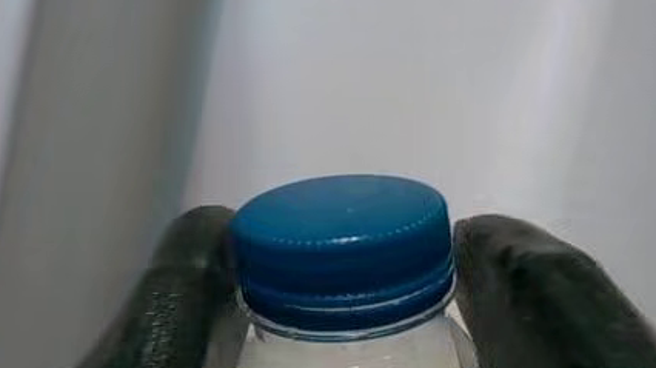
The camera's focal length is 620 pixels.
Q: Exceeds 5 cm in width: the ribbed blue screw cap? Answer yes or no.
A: no
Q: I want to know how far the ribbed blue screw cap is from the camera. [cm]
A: approximately 7.4 cm
